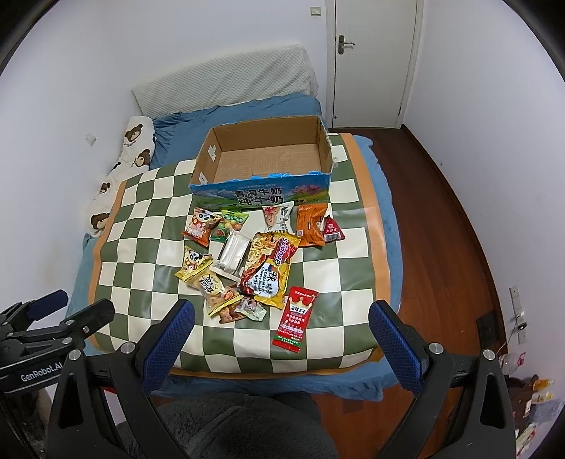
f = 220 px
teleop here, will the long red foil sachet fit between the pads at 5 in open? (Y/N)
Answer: Y
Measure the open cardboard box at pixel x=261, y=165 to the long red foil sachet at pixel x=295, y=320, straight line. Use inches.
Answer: Just about 16.5 in.
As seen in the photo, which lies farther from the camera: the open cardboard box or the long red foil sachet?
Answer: The open cardboard box, it's more distant.
